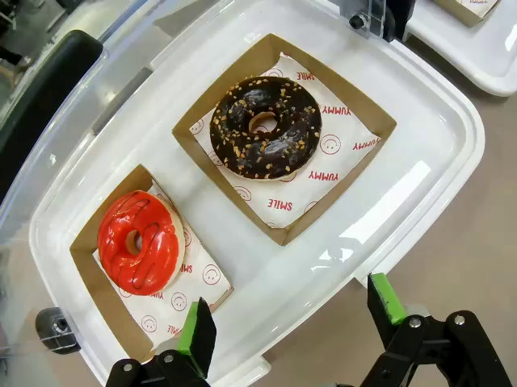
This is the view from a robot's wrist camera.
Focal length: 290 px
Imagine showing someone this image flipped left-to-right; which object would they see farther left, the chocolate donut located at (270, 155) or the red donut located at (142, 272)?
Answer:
the chocolate donut
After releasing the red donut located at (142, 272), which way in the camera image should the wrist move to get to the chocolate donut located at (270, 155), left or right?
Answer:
right
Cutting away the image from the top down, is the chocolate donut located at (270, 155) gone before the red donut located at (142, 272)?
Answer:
yes
